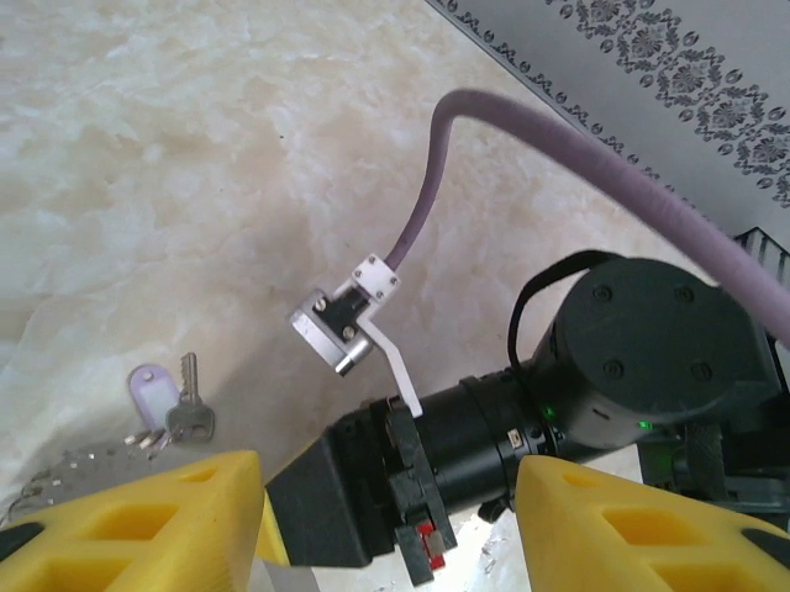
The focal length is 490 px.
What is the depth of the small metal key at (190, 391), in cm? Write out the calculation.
Physical size: about 5.1 cm
Edge pixels: (190, 353), (190, 440)
Size in pixels = 440 - 353 = 87 px
Distance = focal length * physical size / size in pixels = 490 * 5.1 / 87 = 28.7 cm
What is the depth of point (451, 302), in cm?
37.8
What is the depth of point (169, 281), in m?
0.306
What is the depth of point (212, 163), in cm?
35.2
